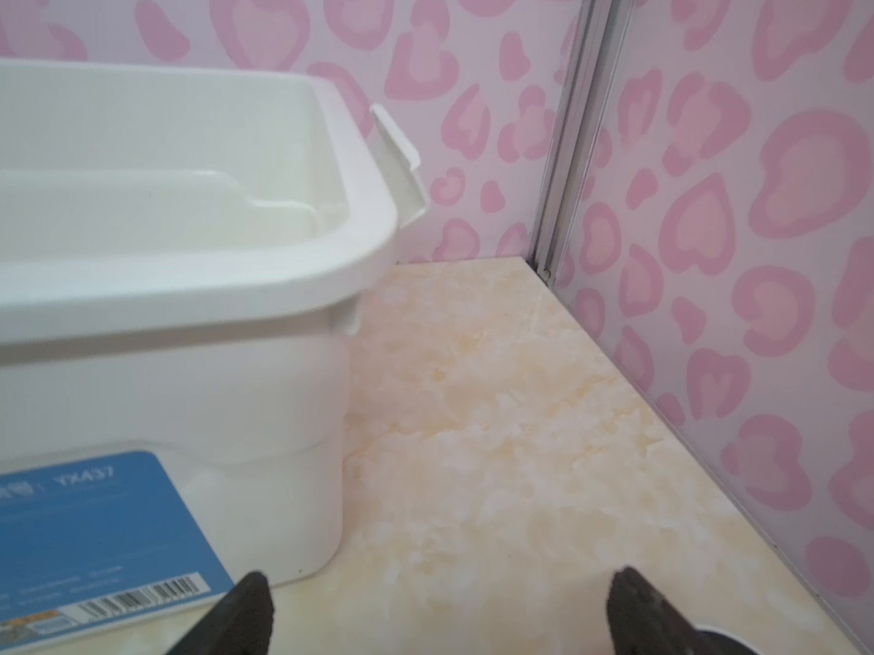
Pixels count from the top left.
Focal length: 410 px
Report the horizontal and vertical correction that brings the gripper in line with the white bin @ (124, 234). A rough figure will do. Left: 20 cm, up: 4 cm.
